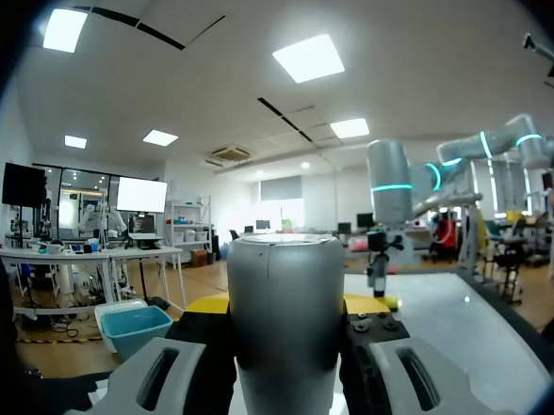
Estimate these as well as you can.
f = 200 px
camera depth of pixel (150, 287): 2.46m
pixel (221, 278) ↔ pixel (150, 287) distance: 1.33m
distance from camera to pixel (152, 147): 3.49m
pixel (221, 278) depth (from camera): 3.36m
